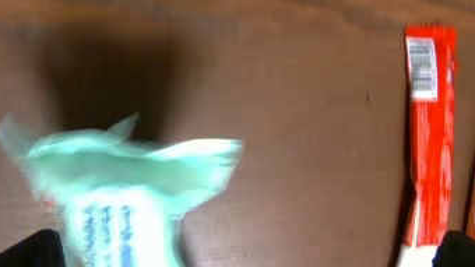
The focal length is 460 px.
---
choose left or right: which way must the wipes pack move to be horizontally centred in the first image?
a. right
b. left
a.

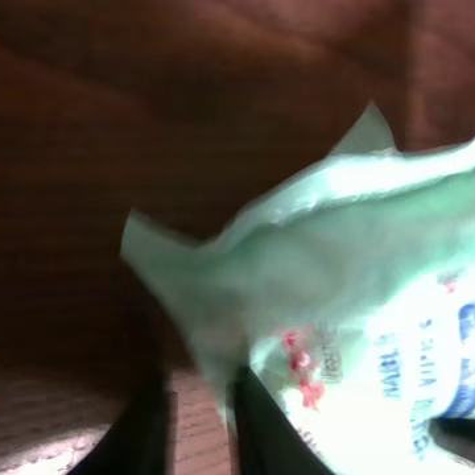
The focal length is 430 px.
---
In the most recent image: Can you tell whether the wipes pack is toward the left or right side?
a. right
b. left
a.

